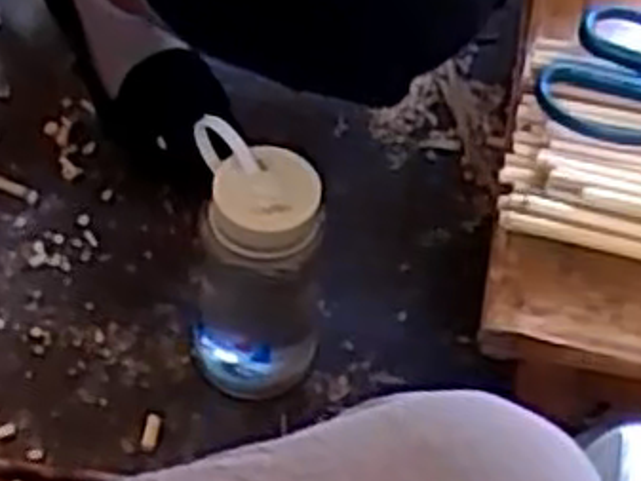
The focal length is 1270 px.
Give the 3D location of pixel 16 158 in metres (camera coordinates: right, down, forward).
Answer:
(-0.236, -0.063, 0.972)

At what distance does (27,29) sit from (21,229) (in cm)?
28.3

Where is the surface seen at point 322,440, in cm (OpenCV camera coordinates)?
(0.1, 6.2, 38.9)

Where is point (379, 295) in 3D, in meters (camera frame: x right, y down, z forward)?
(0.042, 0.040, 0.918)

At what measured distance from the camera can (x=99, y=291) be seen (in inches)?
35.71

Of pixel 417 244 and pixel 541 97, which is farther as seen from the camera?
pixel 417 244

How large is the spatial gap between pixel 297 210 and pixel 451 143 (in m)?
0.299

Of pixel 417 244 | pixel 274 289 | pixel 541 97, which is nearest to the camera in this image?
pixel 541 97

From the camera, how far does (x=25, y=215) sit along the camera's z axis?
3.062 feet

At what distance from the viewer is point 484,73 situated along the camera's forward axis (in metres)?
1.077

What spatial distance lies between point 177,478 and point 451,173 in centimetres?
62.5

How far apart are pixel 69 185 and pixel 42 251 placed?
68mm

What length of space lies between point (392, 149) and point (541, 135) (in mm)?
337

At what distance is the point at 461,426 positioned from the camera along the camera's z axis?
38.5 cm

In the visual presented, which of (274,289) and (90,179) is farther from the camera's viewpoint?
(90,179)

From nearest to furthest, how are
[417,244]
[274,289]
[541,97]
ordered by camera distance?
[541,97] → [274,289] → [417,244]

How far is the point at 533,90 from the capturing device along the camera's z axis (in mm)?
689

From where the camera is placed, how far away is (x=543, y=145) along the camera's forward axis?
668 millimetres

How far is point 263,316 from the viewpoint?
2.667ft

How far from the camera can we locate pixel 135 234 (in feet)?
3.095

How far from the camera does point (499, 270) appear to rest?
2.071 ft

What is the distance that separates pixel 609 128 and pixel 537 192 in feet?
0.233

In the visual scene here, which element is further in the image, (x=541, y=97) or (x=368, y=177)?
(x=368, y=177)
